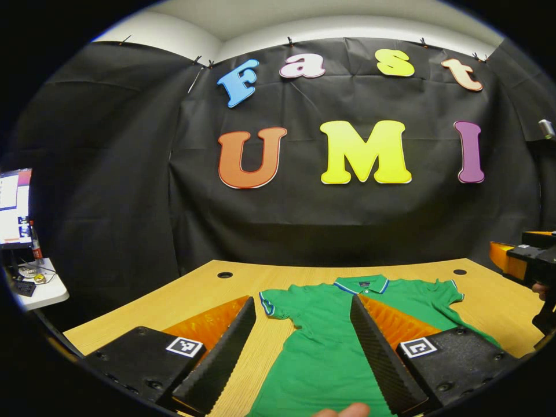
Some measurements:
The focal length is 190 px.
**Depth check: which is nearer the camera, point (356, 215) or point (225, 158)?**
Between point (356, 215) and point (225, 158), the one closer to the camera is point (356, 215).

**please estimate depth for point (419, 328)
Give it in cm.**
The estimated depth of point (419, 328) from the camera is 5.6 cm.

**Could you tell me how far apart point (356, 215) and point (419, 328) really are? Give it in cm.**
A straight line from point (356, 215) to point (419, 328) would be 60.5 cm long.

